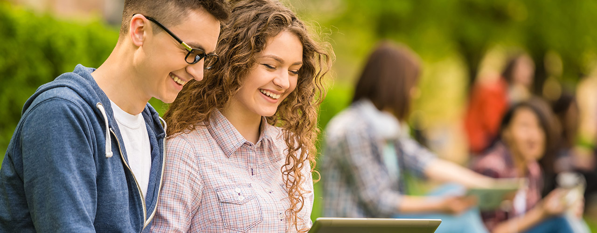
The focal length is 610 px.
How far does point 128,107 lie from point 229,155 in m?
0.51

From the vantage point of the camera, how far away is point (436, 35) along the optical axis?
15.4m

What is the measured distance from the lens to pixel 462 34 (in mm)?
15008

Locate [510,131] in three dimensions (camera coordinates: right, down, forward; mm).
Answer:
(1806, 129, 5199)

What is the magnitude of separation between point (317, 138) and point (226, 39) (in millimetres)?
692

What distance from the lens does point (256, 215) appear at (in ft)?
7.45

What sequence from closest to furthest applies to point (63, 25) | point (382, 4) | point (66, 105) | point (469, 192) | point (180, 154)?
point (66, 105) < point (180, 154) < point (469, 192) < point (63, 25) < point (382, 4)

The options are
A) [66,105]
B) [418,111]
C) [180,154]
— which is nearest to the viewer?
[66,105]

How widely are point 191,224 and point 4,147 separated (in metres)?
3.03

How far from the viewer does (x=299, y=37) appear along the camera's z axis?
245 cm

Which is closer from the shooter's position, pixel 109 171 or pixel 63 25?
pixel 109 171

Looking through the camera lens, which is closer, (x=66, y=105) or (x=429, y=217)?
(x=66, y=105)

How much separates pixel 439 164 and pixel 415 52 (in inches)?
427

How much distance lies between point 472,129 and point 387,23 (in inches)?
288

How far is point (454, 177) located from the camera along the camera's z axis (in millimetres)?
4652

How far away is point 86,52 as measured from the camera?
517 cm

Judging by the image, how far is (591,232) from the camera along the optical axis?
764 cm

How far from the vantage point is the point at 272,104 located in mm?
2412

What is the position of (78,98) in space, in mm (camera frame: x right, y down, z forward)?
(-629, -51, 1739)

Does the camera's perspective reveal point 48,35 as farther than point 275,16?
Yes

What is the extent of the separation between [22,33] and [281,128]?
281 centimetres

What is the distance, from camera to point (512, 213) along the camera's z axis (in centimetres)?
489

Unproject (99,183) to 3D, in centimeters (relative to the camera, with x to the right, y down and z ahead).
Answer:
(-58, 20, 179)
